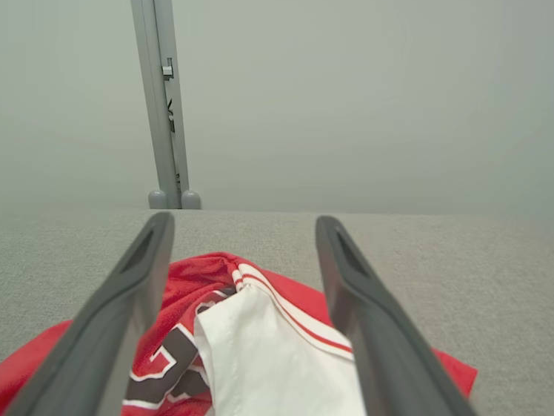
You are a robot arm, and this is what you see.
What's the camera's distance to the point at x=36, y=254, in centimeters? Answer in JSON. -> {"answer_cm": 34.2}
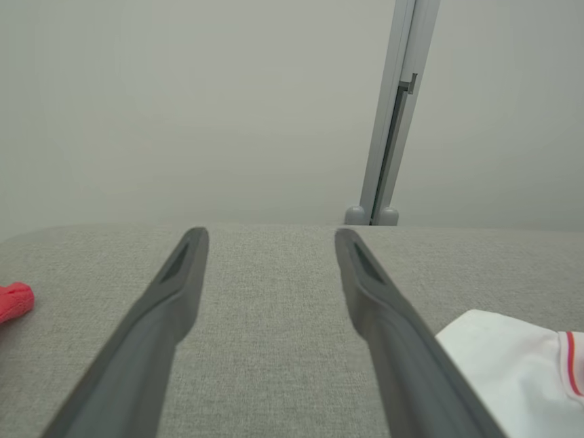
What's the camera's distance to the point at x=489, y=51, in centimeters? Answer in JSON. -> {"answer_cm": 55.4}
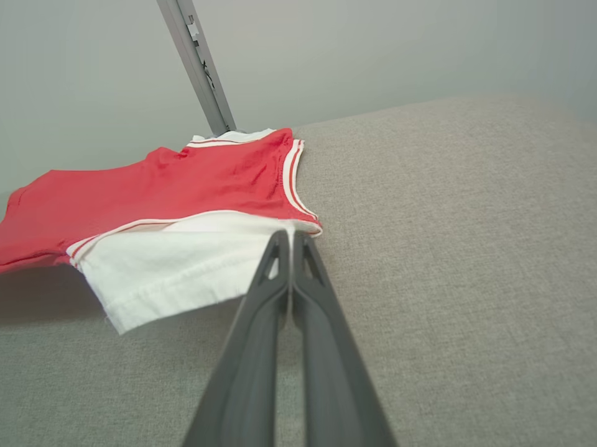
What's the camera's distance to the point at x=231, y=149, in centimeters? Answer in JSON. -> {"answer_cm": 41.3}
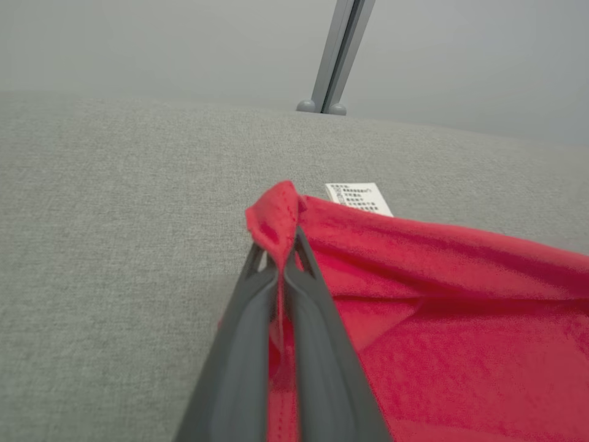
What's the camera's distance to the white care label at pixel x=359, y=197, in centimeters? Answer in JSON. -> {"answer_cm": 23.7}
